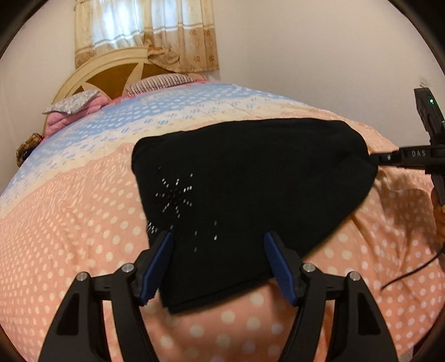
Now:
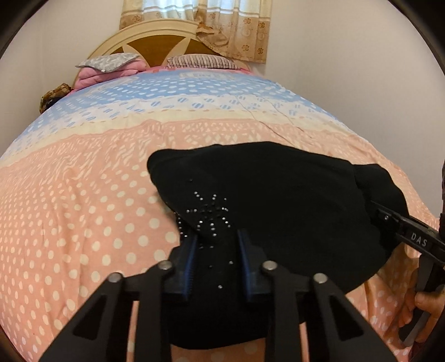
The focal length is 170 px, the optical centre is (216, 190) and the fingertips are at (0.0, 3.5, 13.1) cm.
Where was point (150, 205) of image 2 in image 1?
[138, 203]
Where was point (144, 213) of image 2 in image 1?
[134, 210]
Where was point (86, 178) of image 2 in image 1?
[80, 204]
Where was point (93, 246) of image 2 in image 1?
[97, 249]
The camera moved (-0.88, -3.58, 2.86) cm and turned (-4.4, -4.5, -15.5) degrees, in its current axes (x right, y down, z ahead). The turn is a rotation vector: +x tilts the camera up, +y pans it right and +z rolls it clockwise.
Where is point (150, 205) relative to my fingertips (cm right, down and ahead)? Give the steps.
Match in image 1: (138, 203)
Lens distortion: small
Without the rotation = (138, 203) rotated by (4.4, 4.5, 15.5) degrees = (154, 171)
Shift in y = 171 - 205 = -34 px
Pixels from centre = 171 - 190 = -19 px
Depth = (focal length × move down - pixels from centre × move ahead) / shift = (170 × (-3.58) - (-19) × 2.86) / (-34) = (-608.6 - (-54.34)) / (-34) = -554.26 / (-34) = 16.3 cm
Right of the camera ≈ -6.7 cm
Down from the camera ≈ 1.6 cm
Offset = (right, down, depth) - fingertips = (-6.7, 1.6, 16.3) - (0.0, 3.5, 13.1) = (-6.7, -1.9, 3.2) cm
Between the fingers? no
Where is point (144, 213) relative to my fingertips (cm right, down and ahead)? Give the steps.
Match in image 1: (134, 210)
Lens distortion: small
Without the rotation = (134, 210) rotated by (4.4, 4.5, 15.5) degrees = (149, 177)
Shift in y = 177 - 213 = -36 px
Pixels from centre = 177 - 190 = -13 px
Depth = (focal length × move down - pixels from centre × move ahead) / shift = (170 × (-3.58) - (-13) × 2.86) / (-36) = (-608.6 - (-37.18)) / (-36) = -571.42 / (-36) = 15.9 cm
Right of the camera ≈ -7.3 cm
Down from the camera ≈ 2.3 cm
Offset = (right, down, depth) - fingertips = (-7.3, 2.3, 15.9) - (0.0, 3.5, 13.1) = (-7.3, -1.2, 2.8) cm
Between the fingers? no
